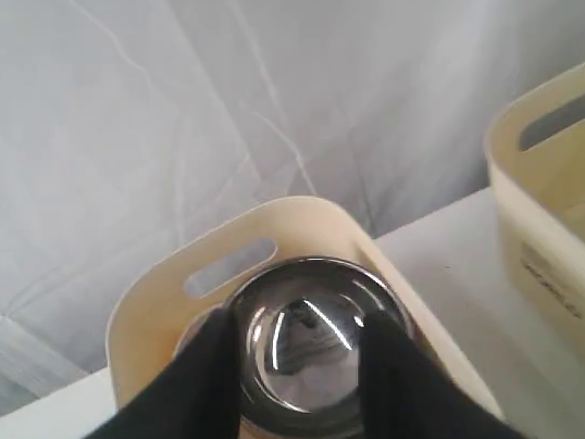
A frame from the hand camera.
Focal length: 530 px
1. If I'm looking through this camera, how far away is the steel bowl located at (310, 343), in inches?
approx. 14.1 in
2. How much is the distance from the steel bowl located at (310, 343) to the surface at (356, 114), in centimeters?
approx. 24.2 cm
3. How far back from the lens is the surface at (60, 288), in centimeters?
approx. 53.5 cm
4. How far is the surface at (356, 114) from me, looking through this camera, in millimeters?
approx. 509 mm
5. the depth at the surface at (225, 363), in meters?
approx. 0.095 m
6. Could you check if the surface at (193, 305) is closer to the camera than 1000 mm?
yes
